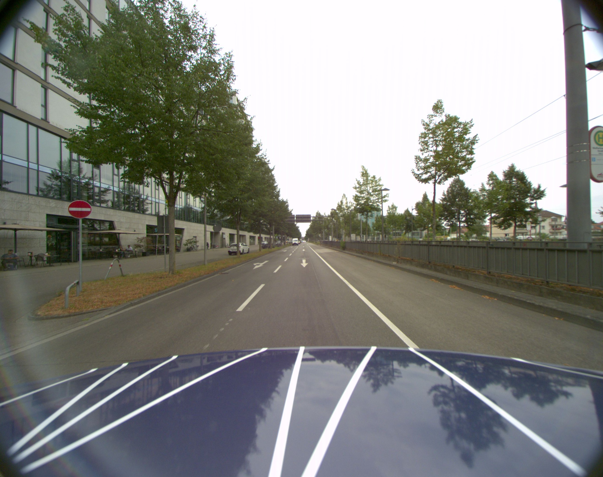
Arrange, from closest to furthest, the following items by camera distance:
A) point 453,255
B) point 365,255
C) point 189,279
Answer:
point 453,255, point 189,279, point 365,255

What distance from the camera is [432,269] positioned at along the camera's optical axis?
8351mm

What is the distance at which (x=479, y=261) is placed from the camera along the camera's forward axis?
6.33 m

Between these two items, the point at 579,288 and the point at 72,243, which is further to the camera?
the point at 72,243

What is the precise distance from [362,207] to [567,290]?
14.6 m

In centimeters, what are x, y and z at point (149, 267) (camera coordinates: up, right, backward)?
(-192, -1089, -1507)

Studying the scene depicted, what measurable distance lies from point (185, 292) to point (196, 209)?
34.8m

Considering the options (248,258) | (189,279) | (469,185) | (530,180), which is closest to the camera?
(189,279)

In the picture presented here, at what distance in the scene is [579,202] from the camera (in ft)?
14.1

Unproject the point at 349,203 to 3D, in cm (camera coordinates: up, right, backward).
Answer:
(510, 640, -2898)

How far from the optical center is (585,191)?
14.1ft

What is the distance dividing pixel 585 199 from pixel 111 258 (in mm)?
29866

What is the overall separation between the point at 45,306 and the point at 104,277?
5.70m

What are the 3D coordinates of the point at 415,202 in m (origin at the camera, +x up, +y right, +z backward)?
(9.07, 26.41, -49.64)

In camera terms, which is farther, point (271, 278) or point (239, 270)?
point (239, 270)

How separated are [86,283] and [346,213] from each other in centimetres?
2704

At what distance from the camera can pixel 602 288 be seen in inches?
147

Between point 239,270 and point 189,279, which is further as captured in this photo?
point 239,270

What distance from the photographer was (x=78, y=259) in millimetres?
16734

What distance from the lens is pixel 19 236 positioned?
1405 cm

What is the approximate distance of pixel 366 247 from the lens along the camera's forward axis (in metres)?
17.8

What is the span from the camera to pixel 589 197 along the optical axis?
4.27m

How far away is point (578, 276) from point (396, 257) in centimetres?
777
